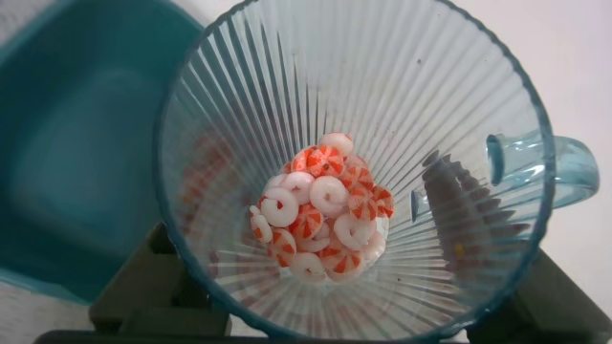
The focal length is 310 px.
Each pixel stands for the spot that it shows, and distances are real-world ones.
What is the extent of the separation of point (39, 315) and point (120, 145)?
0.435ft

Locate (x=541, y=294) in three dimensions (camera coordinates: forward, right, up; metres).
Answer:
(0.070, 0.054, -0.027)

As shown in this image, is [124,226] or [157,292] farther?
[124,226]

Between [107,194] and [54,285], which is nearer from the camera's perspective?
[54,285]

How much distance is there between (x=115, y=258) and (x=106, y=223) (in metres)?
0.029

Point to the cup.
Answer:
(354, 172)

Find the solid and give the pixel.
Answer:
(320, 215)

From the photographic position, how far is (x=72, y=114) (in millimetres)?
237

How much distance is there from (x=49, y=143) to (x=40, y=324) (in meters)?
0.125

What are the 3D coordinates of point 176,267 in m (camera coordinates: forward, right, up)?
(0.076, -0.031, -0.022)

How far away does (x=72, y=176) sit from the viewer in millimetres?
231

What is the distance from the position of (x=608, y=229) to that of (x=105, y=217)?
522mm

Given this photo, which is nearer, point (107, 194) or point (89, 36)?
point (89, 36)

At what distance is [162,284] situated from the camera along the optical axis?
0.234 ft

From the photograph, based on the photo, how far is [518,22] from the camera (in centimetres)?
37.9

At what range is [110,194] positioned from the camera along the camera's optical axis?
24.8cm

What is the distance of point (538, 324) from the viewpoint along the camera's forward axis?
0.065 metres

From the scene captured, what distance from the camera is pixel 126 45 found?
24.7 centimetres

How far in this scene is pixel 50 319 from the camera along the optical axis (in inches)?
8.32
